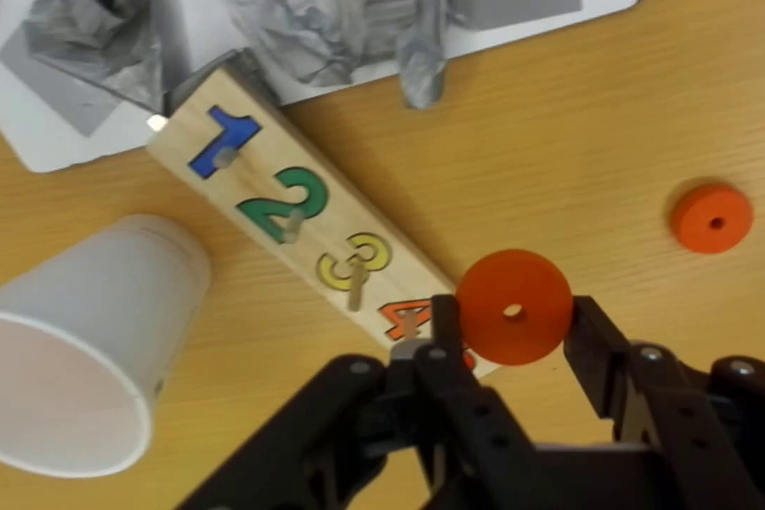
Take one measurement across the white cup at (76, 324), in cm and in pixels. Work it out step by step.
Real size ≈ 11.4 cm
Edge pixels: (22, 469), (114, 224)
Apparent size = sqrt((114 - 22)^2 + (469 - 224)^2) = 262 px
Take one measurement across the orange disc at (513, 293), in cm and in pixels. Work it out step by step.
Real size ≈ 3.6 cm
Edge pixels: (507, 249), (524, 364)
Apparent size = sqrt((524 - 507)^2 + (364 - 249)^2) = 116 px
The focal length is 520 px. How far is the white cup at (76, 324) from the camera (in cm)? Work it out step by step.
Distance = focal length * real size / apparent size = 520 * 11.4 / 262 = 22.6 cm
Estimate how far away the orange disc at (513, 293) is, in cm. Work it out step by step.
Distance = focal length * real size / apparent size = 520 * 3.6 / 116 = 16.1 cm
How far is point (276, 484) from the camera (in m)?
0.085
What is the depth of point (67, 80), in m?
0.240
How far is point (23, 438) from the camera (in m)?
0.223
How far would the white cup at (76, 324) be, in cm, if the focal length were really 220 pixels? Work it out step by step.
Distance = focal length * real size / apparent size = 220 * 11.4 / 262 = 9.6 cm
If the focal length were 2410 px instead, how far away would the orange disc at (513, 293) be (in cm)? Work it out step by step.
Distance = focal length * real size / apparent size = 2410 * 3.6 / 116 = 74.8 cm
